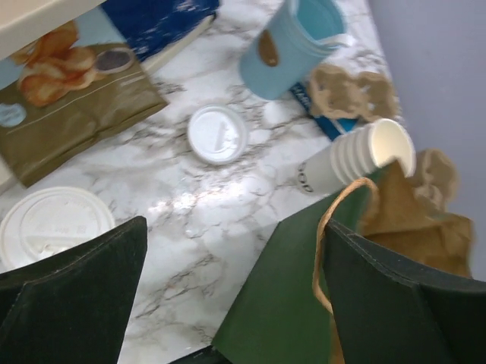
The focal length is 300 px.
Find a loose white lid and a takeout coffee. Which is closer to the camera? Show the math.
Loose white lid: at (218, 135), depth ≈ 45.6 cm
Takeout coffee: at (49, 224), depth ≈ 25.0 cm
Compare the depths: 25.0 < 45.6
Answer: takeout coffee
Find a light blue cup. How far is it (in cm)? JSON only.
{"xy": [292, 45], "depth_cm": 42.1}
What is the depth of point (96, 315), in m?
0.097
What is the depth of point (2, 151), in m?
0.312
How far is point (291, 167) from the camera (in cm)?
53.6
